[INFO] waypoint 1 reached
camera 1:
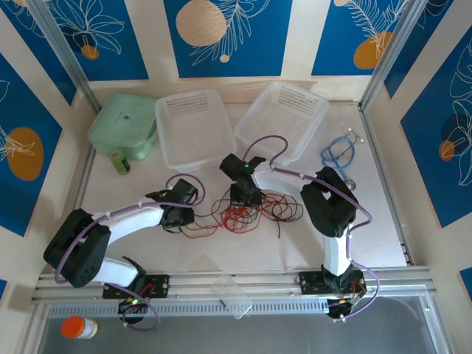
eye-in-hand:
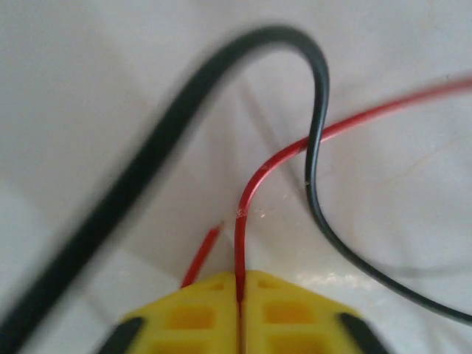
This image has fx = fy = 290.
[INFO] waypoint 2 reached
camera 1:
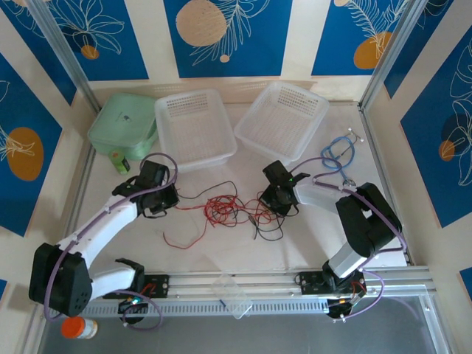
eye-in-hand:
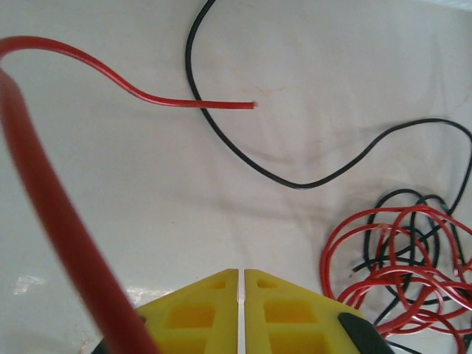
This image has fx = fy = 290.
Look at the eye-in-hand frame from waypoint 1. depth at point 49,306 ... 86 mm
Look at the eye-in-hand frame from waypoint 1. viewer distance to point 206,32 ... 75 mm
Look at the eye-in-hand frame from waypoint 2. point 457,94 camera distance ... 226 mm
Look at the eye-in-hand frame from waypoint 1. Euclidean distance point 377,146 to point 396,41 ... 29 mm
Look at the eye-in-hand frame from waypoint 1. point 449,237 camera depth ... 90 mm
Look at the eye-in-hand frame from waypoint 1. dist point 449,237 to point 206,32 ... 95 mm
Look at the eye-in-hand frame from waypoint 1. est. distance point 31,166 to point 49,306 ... 43 mm
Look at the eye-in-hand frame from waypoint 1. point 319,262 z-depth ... 89 mm
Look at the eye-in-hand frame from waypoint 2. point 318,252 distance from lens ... 199 mm
